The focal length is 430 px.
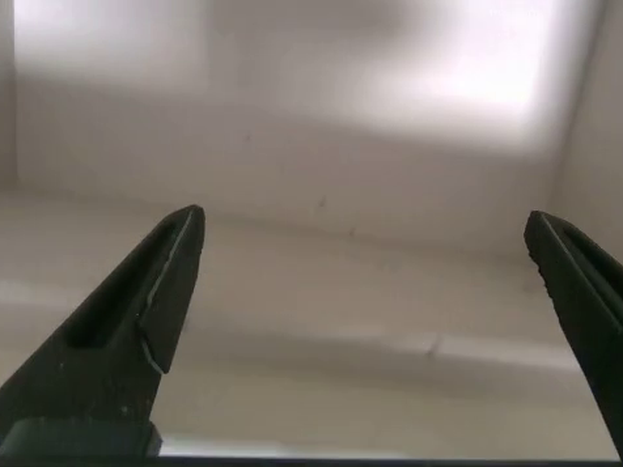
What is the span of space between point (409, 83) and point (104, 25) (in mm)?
166

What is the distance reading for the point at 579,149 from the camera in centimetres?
22.1

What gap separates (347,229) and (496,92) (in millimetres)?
116

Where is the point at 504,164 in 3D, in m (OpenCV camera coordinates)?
(0.114, -0.041, 0.244)

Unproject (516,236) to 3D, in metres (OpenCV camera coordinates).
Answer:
(0.128, 0.002, 0.257)

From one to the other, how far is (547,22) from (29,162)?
0.302 m

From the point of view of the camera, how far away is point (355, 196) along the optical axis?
0.838 ft

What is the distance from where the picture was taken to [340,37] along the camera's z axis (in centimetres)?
22.6

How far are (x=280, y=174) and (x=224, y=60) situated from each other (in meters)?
0.069

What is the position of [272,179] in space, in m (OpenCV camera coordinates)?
(-0.022, -0.032, 0.254)

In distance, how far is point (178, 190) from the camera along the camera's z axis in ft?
0.848

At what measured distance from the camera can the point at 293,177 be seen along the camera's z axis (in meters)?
0.253

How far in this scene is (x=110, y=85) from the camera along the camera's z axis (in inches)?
9.50

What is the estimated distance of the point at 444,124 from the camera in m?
0.239

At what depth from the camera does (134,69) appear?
23.8 cm

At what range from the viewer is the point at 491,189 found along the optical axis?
249 mm

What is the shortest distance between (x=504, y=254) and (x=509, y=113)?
0.086 m

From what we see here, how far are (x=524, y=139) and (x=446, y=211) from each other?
0.197ft
